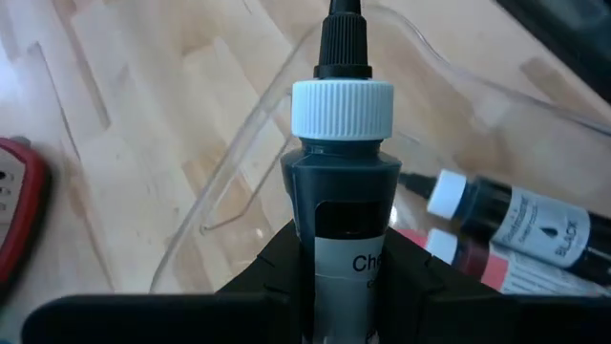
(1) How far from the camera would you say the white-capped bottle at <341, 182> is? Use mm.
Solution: That's 67mm.
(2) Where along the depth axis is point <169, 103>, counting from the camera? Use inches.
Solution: Maybe 10.8in.
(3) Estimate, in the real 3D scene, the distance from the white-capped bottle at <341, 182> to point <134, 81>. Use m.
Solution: I get 0.296m.
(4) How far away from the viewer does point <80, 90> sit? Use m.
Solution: About 0.305m.
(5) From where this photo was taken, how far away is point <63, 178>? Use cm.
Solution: I'd estimate 28.4cm.
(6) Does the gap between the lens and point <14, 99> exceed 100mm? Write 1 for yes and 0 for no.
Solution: 1
